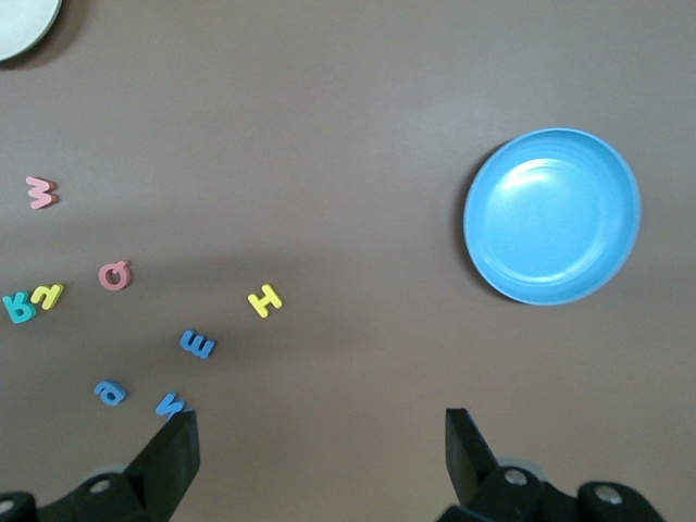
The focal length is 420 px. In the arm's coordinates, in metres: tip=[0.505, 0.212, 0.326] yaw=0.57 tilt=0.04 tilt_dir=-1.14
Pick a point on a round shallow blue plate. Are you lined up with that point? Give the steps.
Round shallow blue plate: at (551, 209)
Where the gripper would land: (340, 268)
Offset right in the picture: about 0.245 m
Offset up in the picture: about 0.066 m
Picture right, in the arm's axes = (cos(yaw), sin(yaw)) = (cos(0.57), sin(0.57)) = (0.842, 0.540)
Picture up, in the arm's axes = (-sin(yaw), cos(yaw)) = (-0.540, 0.842)
Move = offset right * picture right + offset up * picture up = 0.245 * (0.842, 0.540) + 0.066 * (-0.540, 0.842) = (0.171, 0.188) m
Target = tip + move = (0.505, 0.212) + (0.171, 0.188) = (0.676, 0.400) m
Distance to move = sqrt(0.171^2 + 0.188^2) = 0.254 m
Lined up (within 0.02 m)? 0.254 >= 0.02, so no
